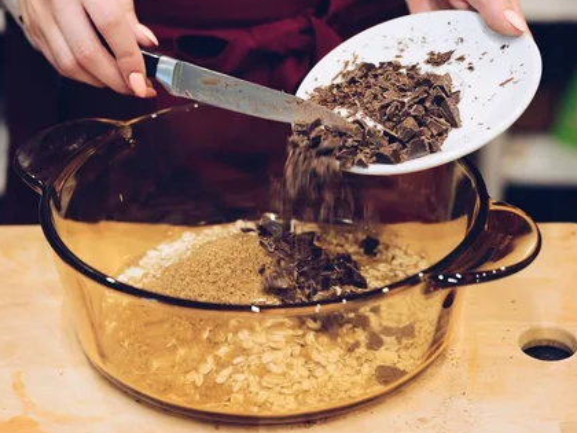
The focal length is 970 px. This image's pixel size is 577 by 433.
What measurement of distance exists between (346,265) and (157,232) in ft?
0.65

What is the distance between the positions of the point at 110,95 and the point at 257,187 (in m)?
0.19

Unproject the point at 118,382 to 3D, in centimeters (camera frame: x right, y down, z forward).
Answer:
(-13, 12, 72)

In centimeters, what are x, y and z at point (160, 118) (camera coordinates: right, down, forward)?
(-12, -9, 86)

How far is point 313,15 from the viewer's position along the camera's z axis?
0.96 metres

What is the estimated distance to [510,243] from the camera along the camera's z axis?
71 centimetres

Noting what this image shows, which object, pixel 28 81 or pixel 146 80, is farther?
pixel 28 81

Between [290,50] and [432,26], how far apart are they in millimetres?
158

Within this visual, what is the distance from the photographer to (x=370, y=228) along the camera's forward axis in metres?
0.87

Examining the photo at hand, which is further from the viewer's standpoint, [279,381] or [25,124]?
[25,124]

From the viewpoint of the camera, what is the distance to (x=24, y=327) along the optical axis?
0.78 metres

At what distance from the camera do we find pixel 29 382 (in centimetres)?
73

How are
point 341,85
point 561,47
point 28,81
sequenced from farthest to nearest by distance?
point 561,47 → point 28,81 → point 341,85

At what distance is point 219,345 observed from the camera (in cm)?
68

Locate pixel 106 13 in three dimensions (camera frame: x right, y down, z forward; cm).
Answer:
(-14, -16, 75)

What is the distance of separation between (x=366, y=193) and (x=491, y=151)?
2.80 feet

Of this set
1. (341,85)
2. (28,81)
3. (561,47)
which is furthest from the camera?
(561,47)

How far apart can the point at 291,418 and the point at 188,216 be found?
0.28m

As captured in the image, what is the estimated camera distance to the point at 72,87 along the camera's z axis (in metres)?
0.99

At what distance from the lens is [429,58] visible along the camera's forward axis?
84 cm

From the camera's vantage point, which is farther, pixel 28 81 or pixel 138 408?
pixel 28 81

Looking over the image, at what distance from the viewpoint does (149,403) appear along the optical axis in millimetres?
708

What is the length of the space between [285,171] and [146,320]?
0.23 m
